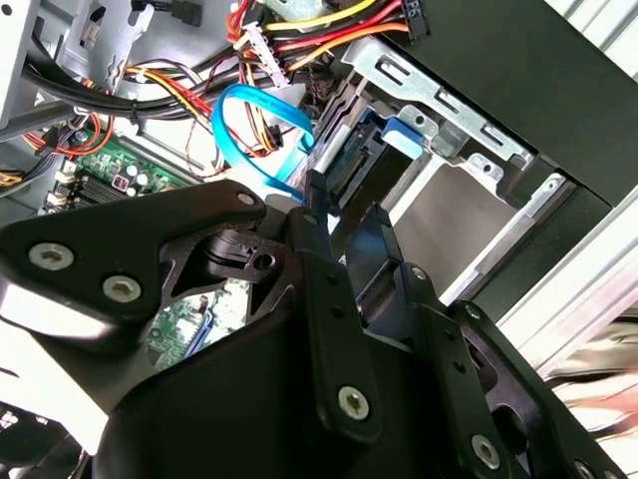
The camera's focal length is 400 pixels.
Relative to the camera, the disk at x=374, y=150 sits at a depth of 16.3 centimeters.
Relative to the camera, the spot at x=163, y=210 sits at a depth of 8.9 centimeters.
Relative to the camera, the spot at x=575, y=92 sits at a depth of 13.5 centimeters.
